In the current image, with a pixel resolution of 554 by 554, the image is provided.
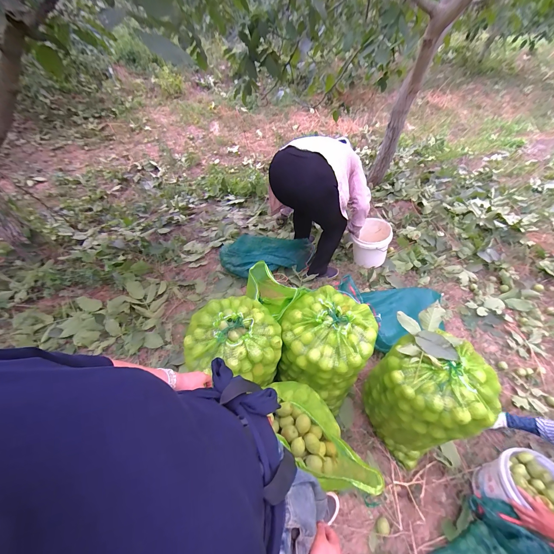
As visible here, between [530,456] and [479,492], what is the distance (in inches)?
9.77

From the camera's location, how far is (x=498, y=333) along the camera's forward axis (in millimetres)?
1628

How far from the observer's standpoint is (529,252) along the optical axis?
2077 mm

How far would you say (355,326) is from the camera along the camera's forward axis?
93.9cm

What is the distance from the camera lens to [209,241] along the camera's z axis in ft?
7.134

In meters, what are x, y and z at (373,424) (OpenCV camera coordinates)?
(0.448, 0.688, 1.232)

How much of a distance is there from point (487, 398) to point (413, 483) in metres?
0.598

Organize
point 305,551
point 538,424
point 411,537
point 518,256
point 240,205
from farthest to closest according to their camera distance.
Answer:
point 240,205 > point 518,256 > point 538,424 > point 411,537 > point 305,551

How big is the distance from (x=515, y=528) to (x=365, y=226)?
5.351ft

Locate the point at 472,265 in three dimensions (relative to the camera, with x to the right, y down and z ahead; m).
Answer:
(1.464, -0.090, 1.978)

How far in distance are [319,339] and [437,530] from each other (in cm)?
91.8

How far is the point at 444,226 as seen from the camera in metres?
2.209

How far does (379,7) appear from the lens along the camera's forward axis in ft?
5.057

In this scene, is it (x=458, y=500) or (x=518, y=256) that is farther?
(x=518, y=256)

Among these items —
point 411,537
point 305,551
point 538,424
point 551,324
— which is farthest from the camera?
point 551,324

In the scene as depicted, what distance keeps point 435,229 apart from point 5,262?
136.08 inches

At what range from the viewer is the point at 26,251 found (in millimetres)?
2028

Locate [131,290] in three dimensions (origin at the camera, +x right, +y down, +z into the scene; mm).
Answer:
(-937, 86, 1708)

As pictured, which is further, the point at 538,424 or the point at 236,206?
the point at 236,206

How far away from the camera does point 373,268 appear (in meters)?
1.833

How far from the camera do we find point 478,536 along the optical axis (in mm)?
1023

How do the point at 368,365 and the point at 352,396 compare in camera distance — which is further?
the point at 368,365

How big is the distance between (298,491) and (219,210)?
8.712 feet
